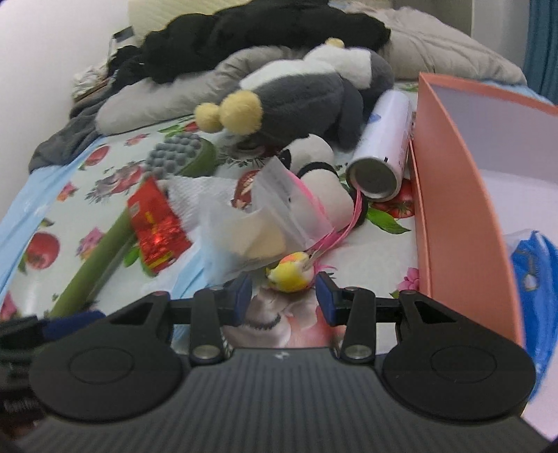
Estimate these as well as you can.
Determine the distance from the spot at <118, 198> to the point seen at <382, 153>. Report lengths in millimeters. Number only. 368
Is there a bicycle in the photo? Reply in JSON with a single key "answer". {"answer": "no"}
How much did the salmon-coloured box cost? Can't tell from the photo.
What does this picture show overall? A black gripper reaches over a cluttered floral-patterned surface holding plush toys, a salmon-coloured box, a white cylinder and other small items, with crumpled fabrics behind.
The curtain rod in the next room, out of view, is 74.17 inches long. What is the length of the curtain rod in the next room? 74.17 inches
